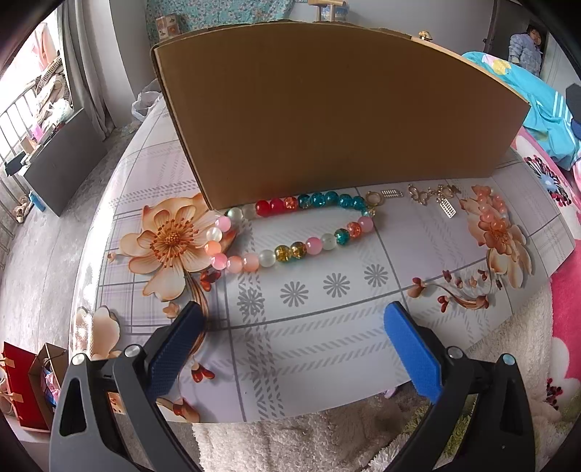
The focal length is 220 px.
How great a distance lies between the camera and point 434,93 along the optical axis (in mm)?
92

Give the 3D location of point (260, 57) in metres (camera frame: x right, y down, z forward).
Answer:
(-0.013, -0.081, 0.071)

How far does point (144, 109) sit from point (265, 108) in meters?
1.693

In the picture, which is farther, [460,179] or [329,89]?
[460,179]

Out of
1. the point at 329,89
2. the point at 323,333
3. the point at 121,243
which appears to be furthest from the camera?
the point at 121,243

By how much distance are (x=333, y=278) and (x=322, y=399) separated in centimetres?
7.0

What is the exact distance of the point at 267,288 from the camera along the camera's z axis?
0.417ft

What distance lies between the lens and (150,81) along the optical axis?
119.7 cm

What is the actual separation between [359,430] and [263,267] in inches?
5.91

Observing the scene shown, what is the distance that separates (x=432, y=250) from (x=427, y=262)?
12mm

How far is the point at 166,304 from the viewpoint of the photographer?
0.388 feet

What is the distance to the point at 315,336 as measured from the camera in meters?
0.113

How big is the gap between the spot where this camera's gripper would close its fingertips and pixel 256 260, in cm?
3.3

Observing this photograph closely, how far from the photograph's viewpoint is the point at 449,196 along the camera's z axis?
0.164 m

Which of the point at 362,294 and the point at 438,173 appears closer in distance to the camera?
the point at 362,294

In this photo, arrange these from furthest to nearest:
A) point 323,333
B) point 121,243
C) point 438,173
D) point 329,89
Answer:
1. point 438,173
2. point 121,243
3. point 323,333
4. point 329,89

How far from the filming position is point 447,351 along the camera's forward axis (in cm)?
6.5

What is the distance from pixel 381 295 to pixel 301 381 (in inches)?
2.63

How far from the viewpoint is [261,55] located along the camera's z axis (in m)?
0.070

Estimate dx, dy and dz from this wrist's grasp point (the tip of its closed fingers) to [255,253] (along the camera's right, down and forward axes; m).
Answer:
(-0.021, -0.029, 0.007)

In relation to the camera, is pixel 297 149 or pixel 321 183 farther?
pixel 321 183

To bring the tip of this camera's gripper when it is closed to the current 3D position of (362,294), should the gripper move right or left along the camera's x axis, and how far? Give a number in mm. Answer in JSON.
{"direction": "right", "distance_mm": 42}

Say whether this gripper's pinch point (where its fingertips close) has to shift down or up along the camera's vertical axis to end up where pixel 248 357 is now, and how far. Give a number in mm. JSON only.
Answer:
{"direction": "down", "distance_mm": 25}

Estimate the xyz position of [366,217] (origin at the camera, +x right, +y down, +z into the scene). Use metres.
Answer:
(0.051, -0.018, 0.144)

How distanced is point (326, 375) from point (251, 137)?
0.133 metres

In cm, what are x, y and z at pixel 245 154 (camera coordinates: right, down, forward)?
(-2.6, -5.2, 11.8)

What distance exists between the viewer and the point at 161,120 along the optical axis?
241 mm
